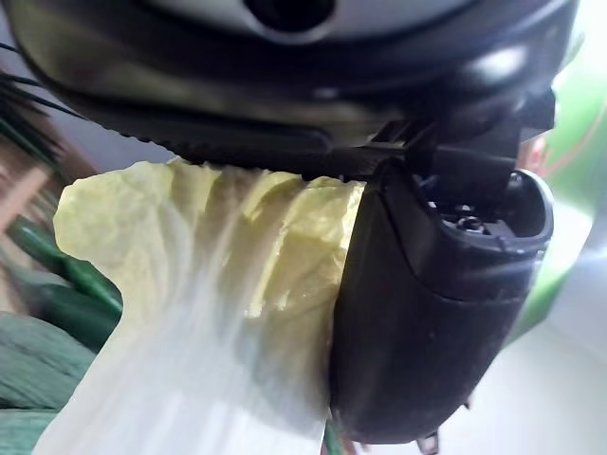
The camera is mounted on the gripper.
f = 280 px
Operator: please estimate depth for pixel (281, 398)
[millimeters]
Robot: 68 mm
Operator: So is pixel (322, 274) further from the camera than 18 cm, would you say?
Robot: no
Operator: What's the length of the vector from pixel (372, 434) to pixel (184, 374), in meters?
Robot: 0.048 m
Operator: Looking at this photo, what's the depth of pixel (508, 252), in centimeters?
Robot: 4.2 cm
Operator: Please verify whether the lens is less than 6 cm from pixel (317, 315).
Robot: no
